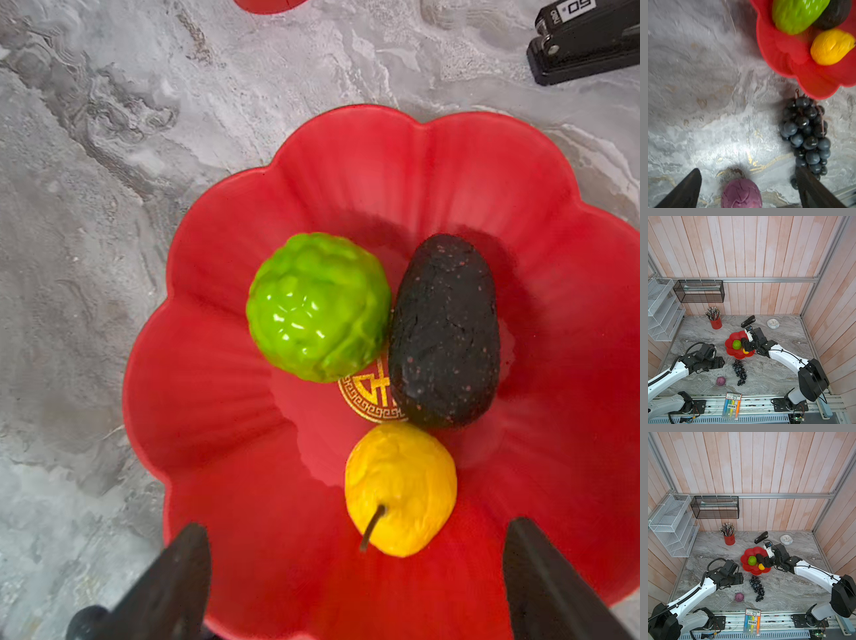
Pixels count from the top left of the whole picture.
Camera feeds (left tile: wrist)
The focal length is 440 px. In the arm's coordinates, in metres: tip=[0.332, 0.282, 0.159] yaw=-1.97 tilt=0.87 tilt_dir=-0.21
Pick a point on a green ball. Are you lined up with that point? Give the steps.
Green ball: pixel (317, 309)
Going straight down, the gripper lands at: (399, 514)
Offset right in the image ≈ -0.031 m
Offset up in the image ≈ 0.078 m
Image right, in the arm's axes = (cos(yaw), sin(yaw)) = (cos(-1.97), sin(-1.97)) = (-0.389, -0.921)
Image up, in the arm's axes = (-sin(yaw), cos(yaw)) = (0.921, -0.389)
Move = offset right × image right + offset up × image up = -0.031 × (-0.389, -0.921) + 0.078 × (0.921, -0.389) = (0.084, -0.002) m
Goal = tip + move = (0.332, 0.282) + (0.084, -0.002) = (0.416, 0.280) m
Distance to move = √(0.084² + (-0.002)²) = 0.084 m
Lined up (within 0.02 m)? 0.084 ≥ 0.02, so no
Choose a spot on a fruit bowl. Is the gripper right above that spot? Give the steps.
Fruit bowl: pixel (604, 315)
Going straight down, the gripper lands at: (399, 514)
Offset right in the image ≈ 0.097 m
Offset up in the image ≈ 0.079 m
Image right, in the arm's axes = (cos(yaw), sin(yaw)) = (cos(-1.97), sin(-1.97)) = (-0.389, -0.921)
Image up, in the arm's axes = (-sin(yaw), cos(yaw)) = (0.921, -0.389)
Move = offset right × image right + offset up × image up = 0.097 × (-0.389, -0.921) + 0.079 × (0.921, -0.389) = (0.035, -0.120) m
Goal = tip + move = (0.332, 0.282) + (0.035, -0.120) = (0.367, 0.162) m
Distance to move = √(0.035² + (-0.120)²) = 0.125 m
Lined up (within 0.02 m)? 0.125 ≥ 0.02, so no
